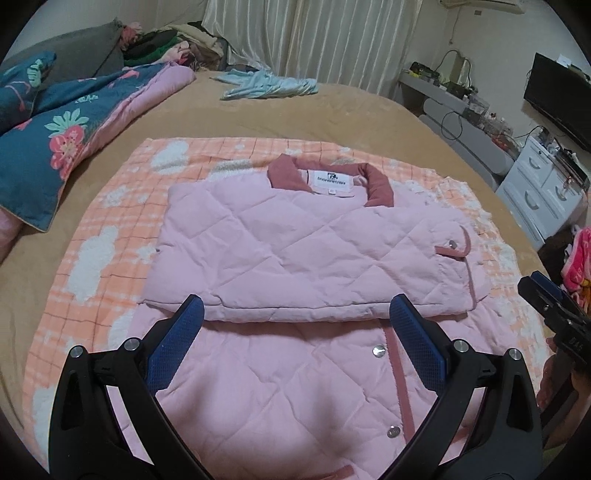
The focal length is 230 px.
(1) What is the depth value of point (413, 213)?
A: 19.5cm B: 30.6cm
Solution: B
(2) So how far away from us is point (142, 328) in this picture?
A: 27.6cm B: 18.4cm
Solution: B
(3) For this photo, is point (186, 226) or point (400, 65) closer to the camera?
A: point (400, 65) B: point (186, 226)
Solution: B
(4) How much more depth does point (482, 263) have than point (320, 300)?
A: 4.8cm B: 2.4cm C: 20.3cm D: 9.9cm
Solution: D
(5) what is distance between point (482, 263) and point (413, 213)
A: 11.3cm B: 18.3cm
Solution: B
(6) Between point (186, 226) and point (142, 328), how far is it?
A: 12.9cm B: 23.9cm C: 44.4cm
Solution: A
